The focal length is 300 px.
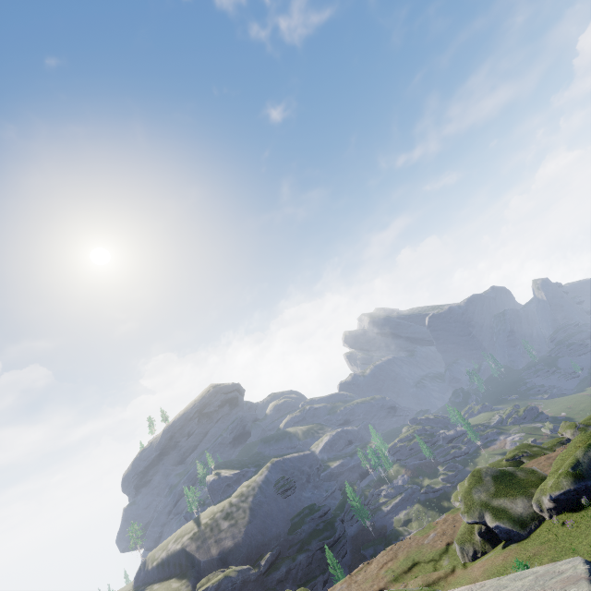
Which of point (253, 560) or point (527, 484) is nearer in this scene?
point (527, 484)

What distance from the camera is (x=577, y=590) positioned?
134 centimetres

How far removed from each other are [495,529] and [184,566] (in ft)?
288

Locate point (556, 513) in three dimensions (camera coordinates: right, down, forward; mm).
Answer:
(23077, 19320, 26141)

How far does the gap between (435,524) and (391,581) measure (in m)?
11.0

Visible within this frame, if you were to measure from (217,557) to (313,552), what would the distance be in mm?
25529

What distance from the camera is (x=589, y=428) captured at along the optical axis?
164 feet

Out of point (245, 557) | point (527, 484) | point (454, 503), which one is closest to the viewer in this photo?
point (527, 484)

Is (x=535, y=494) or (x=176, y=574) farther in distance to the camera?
(x=176, y=574)

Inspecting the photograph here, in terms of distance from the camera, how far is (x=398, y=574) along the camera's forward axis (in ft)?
125

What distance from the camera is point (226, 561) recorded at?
77125 mm

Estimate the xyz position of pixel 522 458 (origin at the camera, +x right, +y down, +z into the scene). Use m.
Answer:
(36.92, 26.54, 48.12)

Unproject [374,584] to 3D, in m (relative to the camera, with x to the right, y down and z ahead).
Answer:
(10.24, 37.56, 38.34)

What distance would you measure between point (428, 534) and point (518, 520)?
20353 mm

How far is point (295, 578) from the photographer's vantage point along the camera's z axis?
243 feet

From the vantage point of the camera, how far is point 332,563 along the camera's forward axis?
69188 millimetres

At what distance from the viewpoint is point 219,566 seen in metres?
77.0

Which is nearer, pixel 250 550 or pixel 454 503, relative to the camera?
pixel 454 503

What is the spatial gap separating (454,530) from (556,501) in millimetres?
20093

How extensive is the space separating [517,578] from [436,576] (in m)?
41.5

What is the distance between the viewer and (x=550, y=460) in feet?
145

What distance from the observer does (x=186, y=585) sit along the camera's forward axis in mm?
73312

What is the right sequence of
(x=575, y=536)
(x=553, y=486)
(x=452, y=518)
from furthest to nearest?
1. (x=452, y=518)
2. (x=553, y=486)
3. (x=575, y=536)
